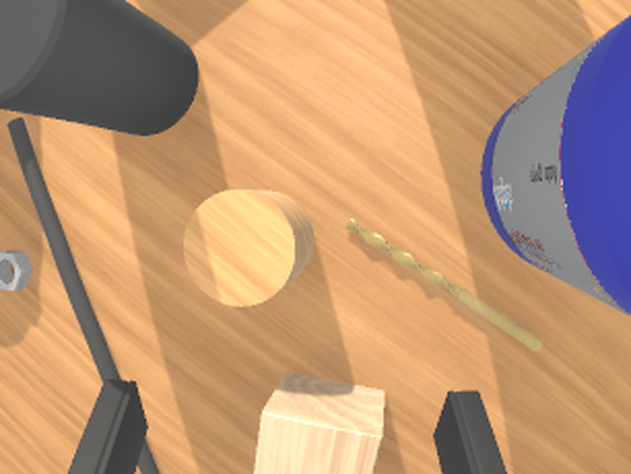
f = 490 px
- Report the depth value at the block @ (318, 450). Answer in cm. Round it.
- 11 cm
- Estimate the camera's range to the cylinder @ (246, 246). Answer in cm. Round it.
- 11 cm
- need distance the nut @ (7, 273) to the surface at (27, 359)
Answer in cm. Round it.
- 3 cm
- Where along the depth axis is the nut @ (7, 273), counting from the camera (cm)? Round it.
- 15 cm
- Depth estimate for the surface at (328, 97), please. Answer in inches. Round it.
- 5 in
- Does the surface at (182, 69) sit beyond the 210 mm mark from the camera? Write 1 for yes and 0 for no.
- 0
